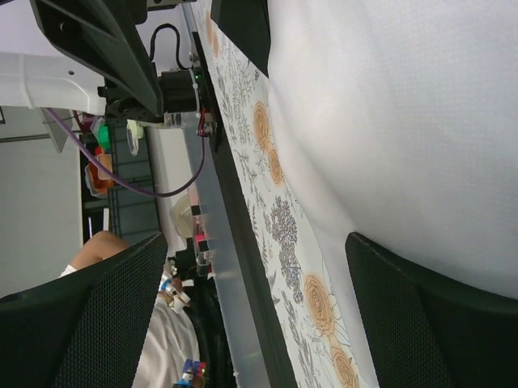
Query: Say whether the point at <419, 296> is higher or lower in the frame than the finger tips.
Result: lower
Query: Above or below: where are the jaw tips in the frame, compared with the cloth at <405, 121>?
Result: below
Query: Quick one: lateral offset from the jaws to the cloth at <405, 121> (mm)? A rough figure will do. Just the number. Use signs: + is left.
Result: -44
